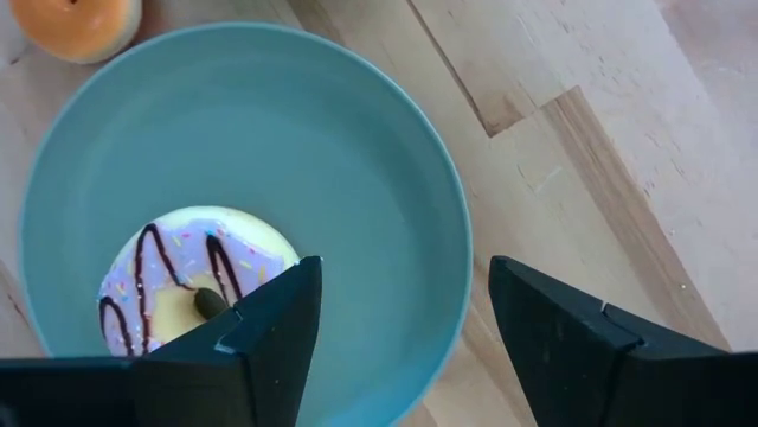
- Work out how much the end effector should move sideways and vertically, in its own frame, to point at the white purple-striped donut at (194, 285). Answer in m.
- The gripper should go 0.081 m left and 0.022 m down.
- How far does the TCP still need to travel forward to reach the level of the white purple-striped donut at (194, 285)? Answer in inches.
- 1.3 in ahead.
